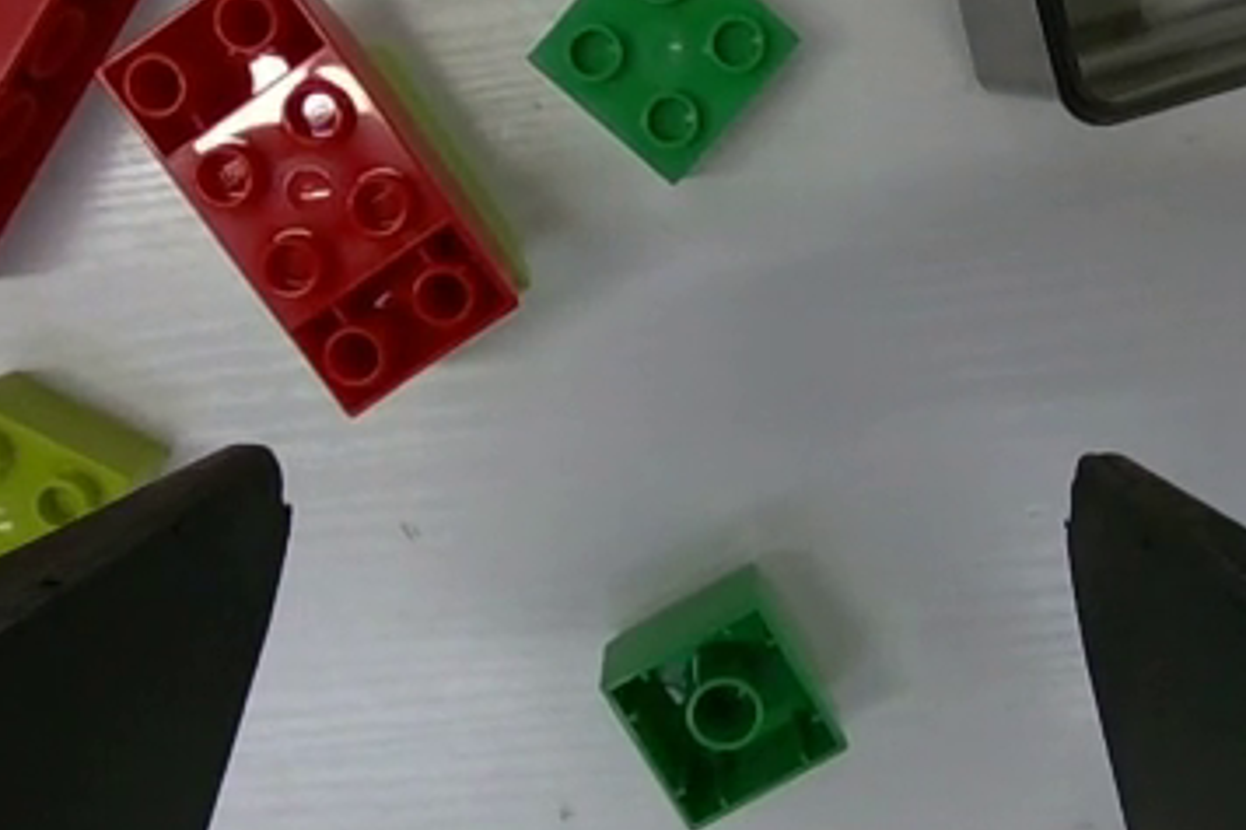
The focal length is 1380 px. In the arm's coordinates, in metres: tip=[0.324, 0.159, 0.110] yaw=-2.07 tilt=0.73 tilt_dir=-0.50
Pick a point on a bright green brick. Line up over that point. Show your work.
Bright green brick: pixel (29, 460)
Spot straight below the gripper: (693, 340)
Offset right in the picture ≈ -0.109 m
Offset up in the picture ≈ -0.016 m
Picture right, in the arm's axes = (cos(yaw), sin(yaw)) = (cos(-2.07), sin(-2.07)) = (-0.479, -0.878)
Picture up, in the arm's axes = (-sin(yaw), cos(yaw)) = (0.878, -0.479)
Move = offset right × picture right + offset up × picture up = -0.109 × (-0.479, -0.878) + (-0.016) × (0.878, -0.479) = (0.038, 0.103) m
New position = tip + move = (0.324, 0.159) + (0.038, 0.103) = (0.362, 0.262) m
Distance to move = √(0.038² + 0.103²) = 0.110 m
Lined up before the move (within 0.02 m)? 0.110 ≥ 0.02, so no
